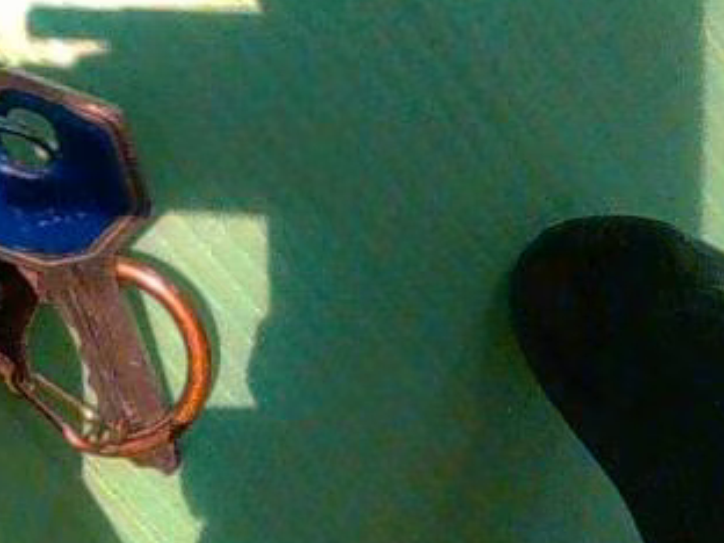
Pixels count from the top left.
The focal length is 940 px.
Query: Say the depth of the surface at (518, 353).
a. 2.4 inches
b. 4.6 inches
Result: b
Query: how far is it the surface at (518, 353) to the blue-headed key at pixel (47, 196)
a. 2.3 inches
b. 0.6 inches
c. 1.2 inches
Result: a
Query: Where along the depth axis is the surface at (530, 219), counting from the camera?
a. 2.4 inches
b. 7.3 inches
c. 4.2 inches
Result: c
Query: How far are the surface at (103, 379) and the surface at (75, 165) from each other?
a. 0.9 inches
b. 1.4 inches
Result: a
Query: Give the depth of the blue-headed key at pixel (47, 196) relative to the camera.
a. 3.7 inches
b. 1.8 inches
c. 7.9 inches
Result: a
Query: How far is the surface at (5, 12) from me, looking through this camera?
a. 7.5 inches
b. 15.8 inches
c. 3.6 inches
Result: c
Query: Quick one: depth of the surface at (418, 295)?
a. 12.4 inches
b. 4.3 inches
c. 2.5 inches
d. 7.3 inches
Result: b
